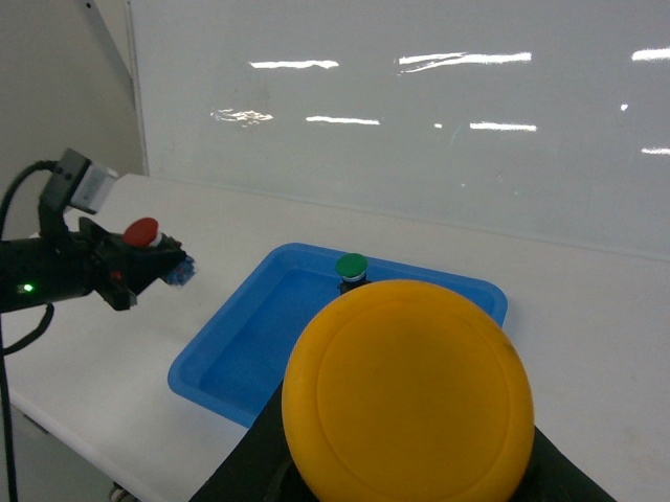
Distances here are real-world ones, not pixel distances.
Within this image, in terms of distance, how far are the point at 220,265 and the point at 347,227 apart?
0.690 ft

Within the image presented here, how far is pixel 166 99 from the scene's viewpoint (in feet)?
2.880

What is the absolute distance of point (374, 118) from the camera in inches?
25.79

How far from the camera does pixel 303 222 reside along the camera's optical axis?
0.706 metres

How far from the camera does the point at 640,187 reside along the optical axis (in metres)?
0.507

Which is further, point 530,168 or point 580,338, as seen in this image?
point 530,168

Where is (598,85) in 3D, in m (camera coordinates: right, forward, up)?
(0.310, 0.496, 0.214)

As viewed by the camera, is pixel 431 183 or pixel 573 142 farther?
pixel 431 183

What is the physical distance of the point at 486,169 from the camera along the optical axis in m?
0.593

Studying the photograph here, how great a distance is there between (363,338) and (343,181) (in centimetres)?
67.0

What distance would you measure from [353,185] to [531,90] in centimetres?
30.3

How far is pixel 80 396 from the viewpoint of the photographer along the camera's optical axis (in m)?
0.512

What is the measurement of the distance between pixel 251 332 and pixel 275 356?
0.057 m

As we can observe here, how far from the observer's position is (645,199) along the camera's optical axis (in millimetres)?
508

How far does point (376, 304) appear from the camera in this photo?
2.71 inches

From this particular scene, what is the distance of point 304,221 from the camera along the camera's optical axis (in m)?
0.709

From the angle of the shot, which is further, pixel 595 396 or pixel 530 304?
pixel 530 304

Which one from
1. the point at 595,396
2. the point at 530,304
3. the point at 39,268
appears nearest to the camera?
the point at 39,268

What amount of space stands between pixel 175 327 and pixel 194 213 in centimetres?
29.6

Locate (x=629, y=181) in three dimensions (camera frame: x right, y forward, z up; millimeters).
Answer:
(358, 511, 100)

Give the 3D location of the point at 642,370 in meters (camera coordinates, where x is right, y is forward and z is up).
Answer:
(0.297, 0.406, -0.109)

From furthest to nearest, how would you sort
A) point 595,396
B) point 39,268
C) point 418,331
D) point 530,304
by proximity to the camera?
point 530,304, point 595,396, point 39,268, point 418,331

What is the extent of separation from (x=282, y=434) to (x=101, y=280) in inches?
13.54
